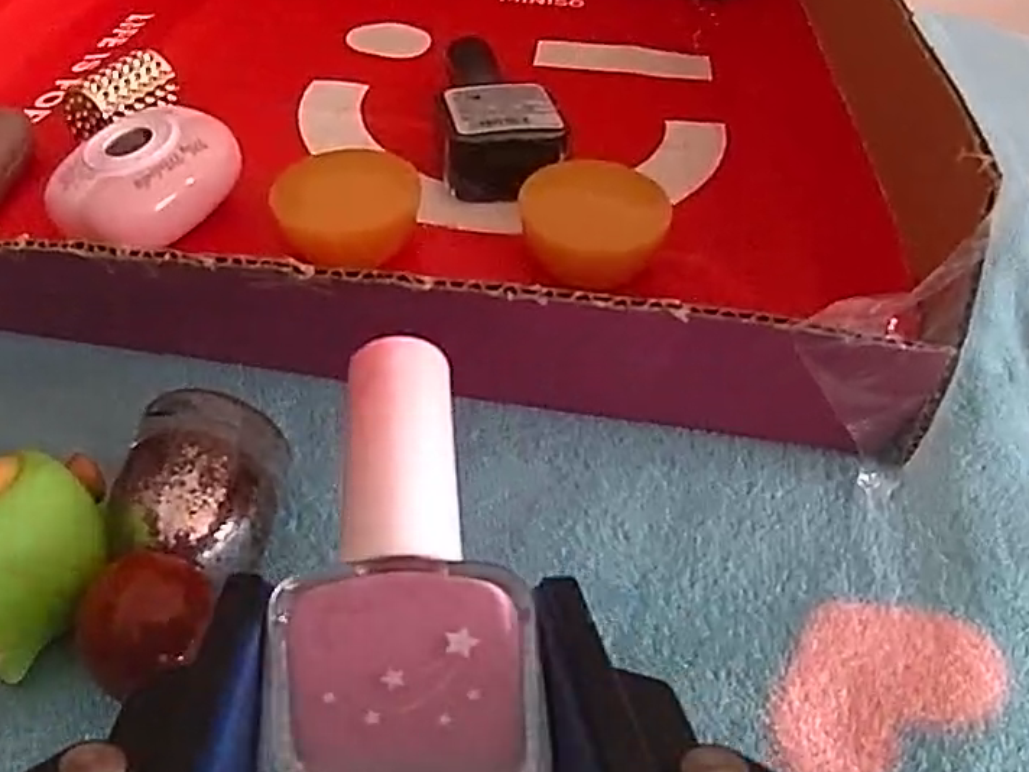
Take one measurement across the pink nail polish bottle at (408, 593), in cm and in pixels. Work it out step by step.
True size ≈ 3.1 cm
Opposite edges: (280, 592), (532, 595)
Size in the image = √((532 − 280)² + (595 − 592)²) = 252 px
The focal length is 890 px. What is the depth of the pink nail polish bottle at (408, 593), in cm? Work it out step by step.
Depth = focal length × true size ÷ size in the image = 890 × 3.1 ÷ 252 = 10.9 cm
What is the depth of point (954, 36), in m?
0.350
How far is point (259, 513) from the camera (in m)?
0.152
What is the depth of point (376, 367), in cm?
13.3
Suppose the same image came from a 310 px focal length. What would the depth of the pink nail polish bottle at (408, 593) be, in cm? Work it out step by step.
Depth = focal length × true size ÷ size in the image = 310 × 3.1 ÷ 252 = 3.8 cm
